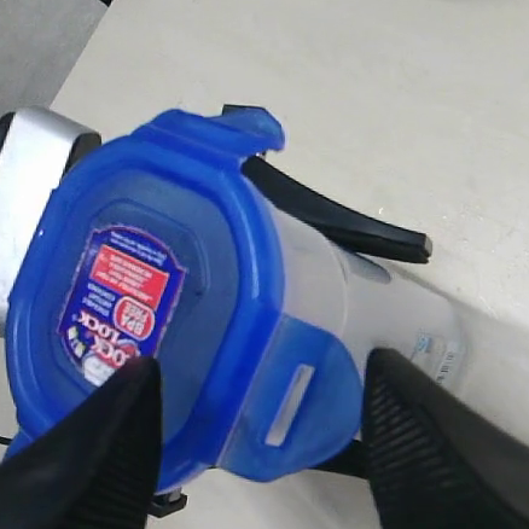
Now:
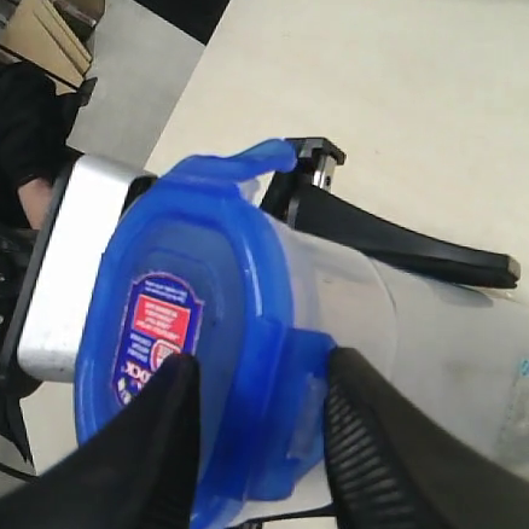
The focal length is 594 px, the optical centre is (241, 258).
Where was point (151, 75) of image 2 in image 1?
[27, 32]
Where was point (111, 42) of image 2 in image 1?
out of view
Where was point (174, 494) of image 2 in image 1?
on the gripper
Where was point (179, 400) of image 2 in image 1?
on the gripper
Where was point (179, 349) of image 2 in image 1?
moved
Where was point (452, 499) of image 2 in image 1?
on the gripper
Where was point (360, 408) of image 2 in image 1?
on the gripper
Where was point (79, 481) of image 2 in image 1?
on the gripper
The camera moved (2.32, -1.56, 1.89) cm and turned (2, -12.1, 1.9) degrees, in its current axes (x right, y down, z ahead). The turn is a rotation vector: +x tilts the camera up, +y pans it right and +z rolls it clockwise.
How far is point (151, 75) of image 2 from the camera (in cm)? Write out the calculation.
Match in image 1: (27, 32)
Lens distortion: small
Without the rotation = (27, 32) rotated by (-2, 12.1, -1.9) degrees = (156, 71)
Parallax in x = 156 - 151 = 5 px, too small to triangulate
Depth ≈ 229.1 cm
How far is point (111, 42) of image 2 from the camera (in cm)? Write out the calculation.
Match in image 1: out of view, so can't triangulate
Depth ≈ 269.7 cm
